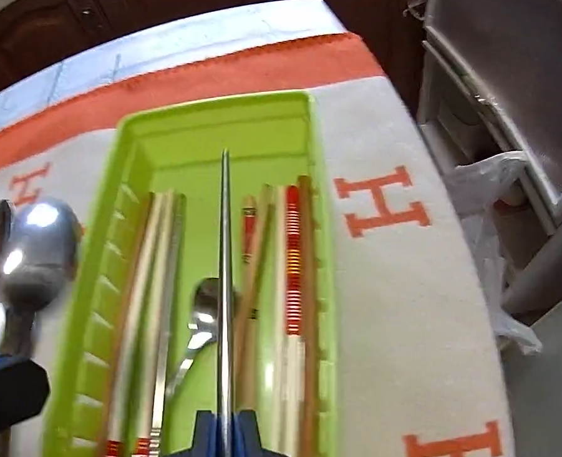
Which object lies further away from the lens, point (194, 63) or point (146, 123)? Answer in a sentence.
In terms of distance to the camera, between point (194, 63) and point (146, 123) the larger belongs to point (194, 63).
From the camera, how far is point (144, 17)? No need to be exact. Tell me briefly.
The photo places point (144, 17) at a depth of 73 centimetres.
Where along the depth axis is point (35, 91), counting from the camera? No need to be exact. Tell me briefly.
In camera coordinates, point (35, 91) has a depth of 38 centimetres.
